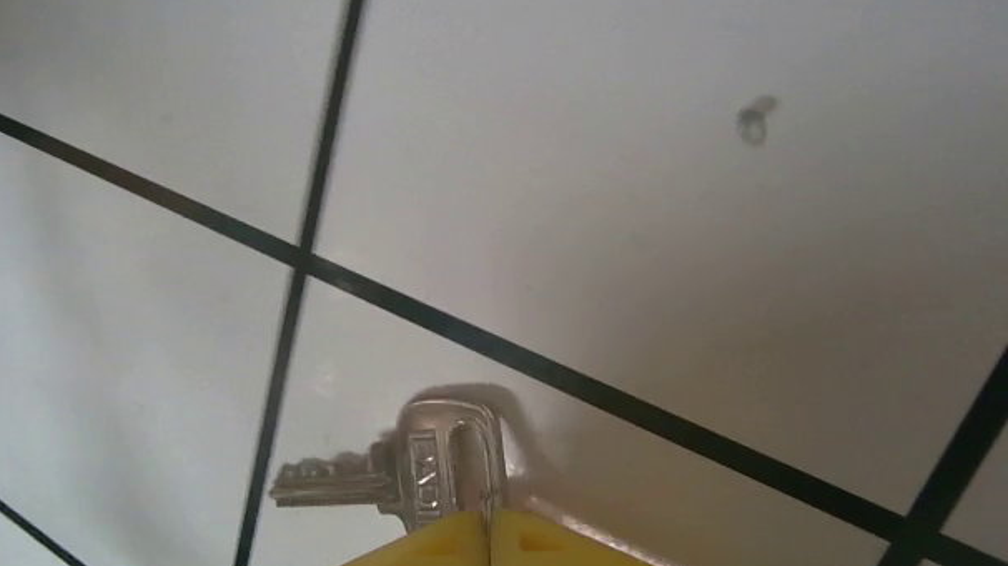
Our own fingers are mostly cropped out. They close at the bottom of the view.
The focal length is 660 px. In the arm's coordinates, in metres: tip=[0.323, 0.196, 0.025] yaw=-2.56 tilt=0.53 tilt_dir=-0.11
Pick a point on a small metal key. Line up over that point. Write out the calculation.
Small metal key: pixel (418, 476)
Spot straight below the gripper: (525, 507)
Offset right in the picture ≈ -0.019 m
Offset up in the picture ≈ 0.003 m
Picture right, in the arm's axes = (cos(yaw), sin(yaw)) = (cos(-2.56), sin(-2.56)) = (-0.836, -0.549)
Picture up, in the arm's axes = (-sin(yaw), cos(yaw)) = (0.549, -0.836)
Move = offset right · picture right + offset up · picture up = -0.019 · (-0.836, -0.549) + 0.003 · (0.549, -0.836) = (0.018, 0.008) m
New position = tip + move = (0.323, 0.196) + (0.018, 0.008) = (0.341, 0.204) m
Distance to move = √(0.018² + 0.008²) = 0.01970 m
Already lined up (within 0.02 m)? 0.01970 < 0.02, so yes
